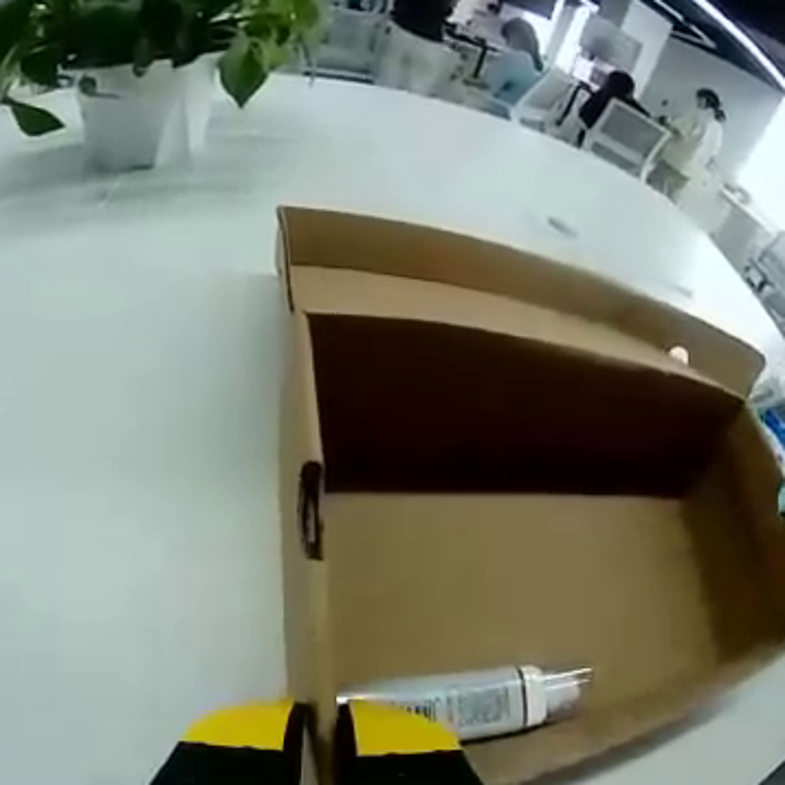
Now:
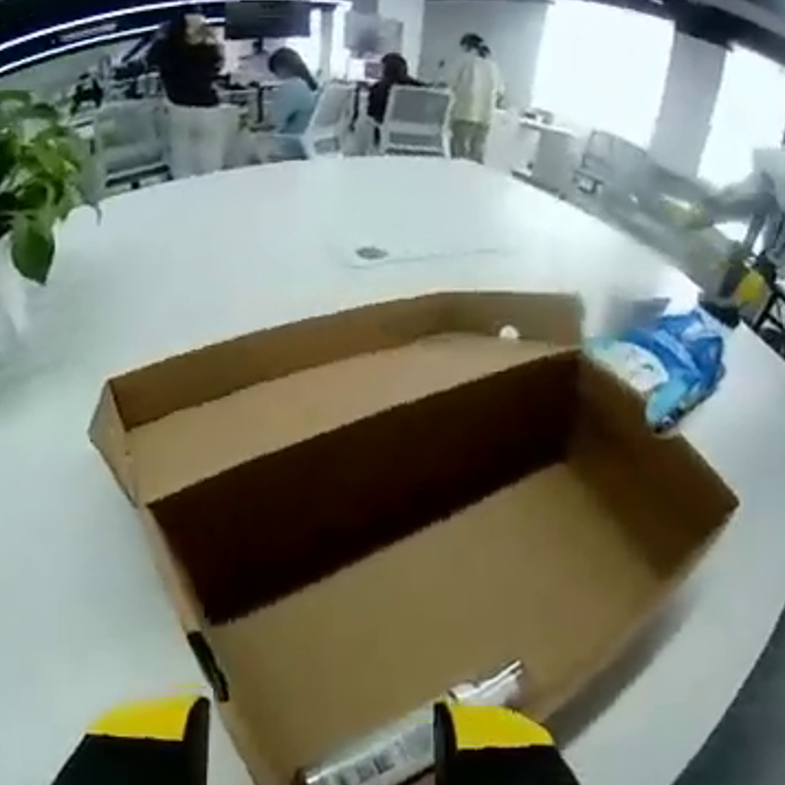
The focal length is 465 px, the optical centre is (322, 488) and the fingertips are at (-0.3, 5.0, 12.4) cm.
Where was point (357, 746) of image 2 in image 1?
[411, 683]
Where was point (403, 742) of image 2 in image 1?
[456, 701]
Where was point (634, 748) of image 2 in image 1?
out of view
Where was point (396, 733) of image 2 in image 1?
[455, 687]
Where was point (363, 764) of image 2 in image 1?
[404, 706]
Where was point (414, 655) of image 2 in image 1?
[492, 612]
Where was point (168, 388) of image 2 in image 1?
[340, 241]
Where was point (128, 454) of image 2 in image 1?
[292, 270]
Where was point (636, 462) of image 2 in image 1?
[753, 533]
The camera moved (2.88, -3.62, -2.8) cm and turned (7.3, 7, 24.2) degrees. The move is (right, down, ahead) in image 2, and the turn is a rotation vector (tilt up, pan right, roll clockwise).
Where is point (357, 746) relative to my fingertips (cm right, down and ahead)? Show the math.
In image 1: (411, 683)
Lens distortion: too large to triangulate
Estimated depth ≈ 18.3 cm
Right of the camera ≈ 1.5 cm
Down from the camera ≈ 11.5 cm
From the fingertips = (right, down, depth) − fingertips = (1.5, 11.5, 18.3) − (-0.3, 5.0, 12.4) = (1.8, 6.5, 5.9) cm
Is that point where the fingertips would close? no
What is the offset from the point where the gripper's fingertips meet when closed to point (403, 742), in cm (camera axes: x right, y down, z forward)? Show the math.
In image 1: (456, 701)
Lens distortion: too large to triangulate
Estimated depth ≈ 18.3 cm
Right of the camera ≈ 3.6 cm
Down from the camera ≈ 11.3 cm
From the fingertips = (right, down, depth) − fingertips = (3.6, 11.3, 18.3) − (-0.3, 5.0, 12.4) = (3.9, 6.3, 5.9) cm
Is that point where the fingertips would close? no
